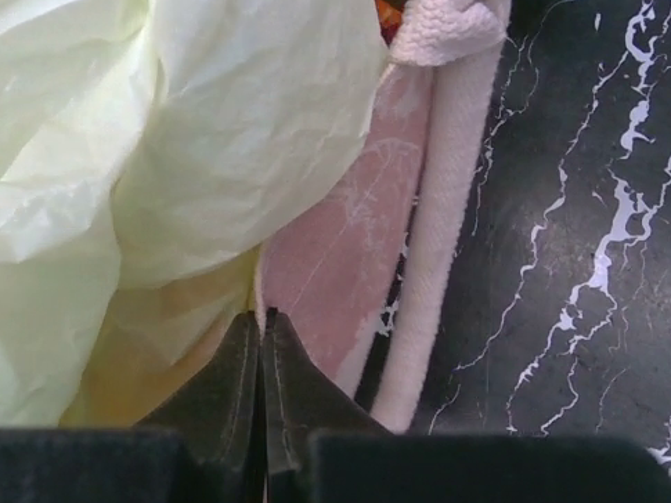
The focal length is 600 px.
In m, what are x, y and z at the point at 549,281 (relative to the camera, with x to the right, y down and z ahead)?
(0.122, 0.017, 0.360)

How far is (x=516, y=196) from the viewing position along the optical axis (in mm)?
370

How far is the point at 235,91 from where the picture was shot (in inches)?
4.47

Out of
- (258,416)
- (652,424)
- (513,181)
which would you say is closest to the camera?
(258,416)

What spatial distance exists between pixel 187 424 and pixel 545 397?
1.027ft

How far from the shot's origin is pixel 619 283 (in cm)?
34.9

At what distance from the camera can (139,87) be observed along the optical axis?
4.12 inches

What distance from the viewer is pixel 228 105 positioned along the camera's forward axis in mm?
113

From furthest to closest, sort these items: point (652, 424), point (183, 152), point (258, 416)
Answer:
point (652, 424) → point (183, 152) → point (258, 416)

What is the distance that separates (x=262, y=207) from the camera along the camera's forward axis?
0.420ft

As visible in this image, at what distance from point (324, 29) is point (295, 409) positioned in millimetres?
78

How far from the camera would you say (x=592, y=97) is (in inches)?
14.32

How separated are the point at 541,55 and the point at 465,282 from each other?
14.4cm

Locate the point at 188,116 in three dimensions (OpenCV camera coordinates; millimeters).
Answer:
(-28, -25, 110)

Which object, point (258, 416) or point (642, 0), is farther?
point (642, 0)

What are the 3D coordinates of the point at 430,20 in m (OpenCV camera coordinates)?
(0.021, -0.052, 0.137)

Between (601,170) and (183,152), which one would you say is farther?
(601,170)

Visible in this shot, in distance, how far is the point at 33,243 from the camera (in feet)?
0.321

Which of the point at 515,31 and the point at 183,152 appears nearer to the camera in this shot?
the point at 183,152

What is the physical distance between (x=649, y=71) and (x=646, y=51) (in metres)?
0.012

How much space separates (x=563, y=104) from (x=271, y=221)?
29.0 cm

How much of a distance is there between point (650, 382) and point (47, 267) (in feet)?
1.083

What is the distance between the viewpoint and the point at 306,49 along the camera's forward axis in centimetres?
12.1
